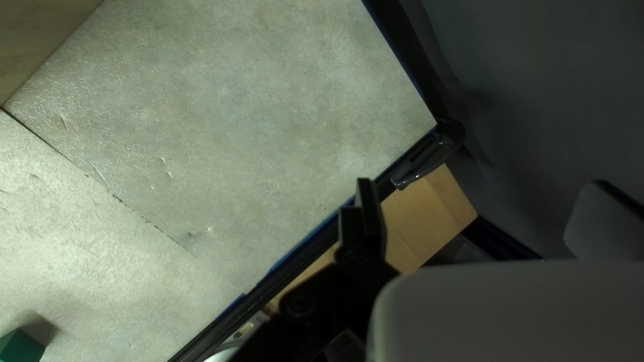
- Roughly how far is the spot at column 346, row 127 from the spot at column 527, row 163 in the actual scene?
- About 9.7 inches apart.
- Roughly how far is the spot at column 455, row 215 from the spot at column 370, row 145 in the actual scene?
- About 6.7 inches apart.
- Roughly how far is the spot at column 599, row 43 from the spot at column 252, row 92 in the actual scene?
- About 11.4 inches apart.
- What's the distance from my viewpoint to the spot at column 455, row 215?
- About 19.0 inches.
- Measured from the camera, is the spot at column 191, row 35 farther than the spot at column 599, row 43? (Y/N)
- Y
